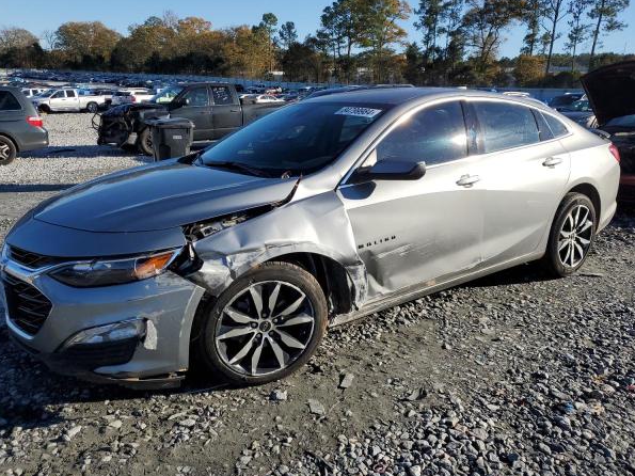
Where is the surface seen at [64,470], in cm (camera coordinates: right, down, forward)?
(-115, 106, 248)

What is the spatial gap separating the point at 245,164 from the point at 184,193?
671 mm

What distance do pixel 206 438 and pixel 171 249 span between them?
96 centimetres

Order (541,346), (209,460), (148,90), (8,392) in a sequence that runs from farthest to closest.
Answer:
(148,90), (541,346), (8,392), (209,460)

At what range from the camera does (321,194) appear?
327cm

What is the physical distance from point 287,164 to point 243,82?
7601cm

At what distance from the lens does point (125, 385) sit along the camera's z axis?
9.26 feet

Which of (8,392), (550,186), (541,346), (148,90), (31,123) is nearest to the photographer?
(8,392)

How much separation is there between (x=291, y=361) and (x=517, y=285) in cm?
246

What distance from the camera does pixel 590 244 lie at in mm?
5047

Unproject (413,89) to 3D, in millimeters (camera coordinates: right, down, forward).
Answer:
(747, -1158, 4238)

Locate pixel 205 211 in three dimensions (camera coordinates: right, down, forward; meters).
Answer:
(-0.61, -0.14, 2.95)

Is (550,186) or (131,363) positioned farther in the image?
(550,186)

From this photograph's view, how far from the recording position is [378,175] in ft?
11.0

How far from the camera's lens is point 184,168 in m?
3.93

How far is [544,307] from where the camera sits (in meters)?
4.27

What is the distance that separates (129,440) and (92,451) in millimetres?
173

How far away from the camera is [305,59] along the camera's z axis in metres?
73.6

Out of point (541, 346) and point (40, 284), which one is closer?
point (40, 284)

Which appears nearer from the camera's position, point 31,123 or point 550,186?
point 550,186

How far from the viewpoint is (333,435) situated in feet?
8.91

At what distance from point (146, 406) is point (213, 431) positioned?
0.47m

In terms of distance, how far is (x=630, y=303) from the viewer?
4.37 metres
